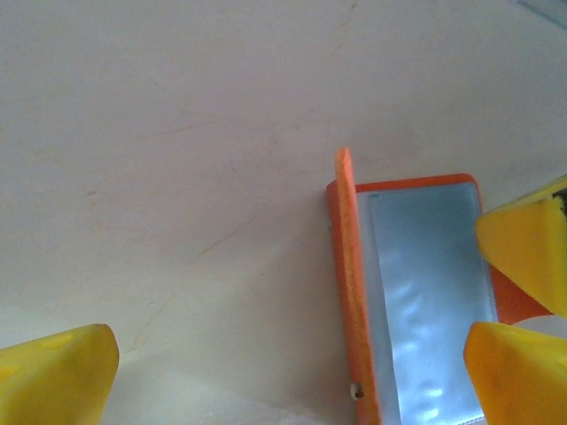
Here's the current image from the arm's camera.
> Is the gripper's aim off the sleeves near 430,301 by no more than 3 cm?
No.
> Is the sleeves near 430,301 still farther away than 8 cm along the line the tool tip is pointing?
No.
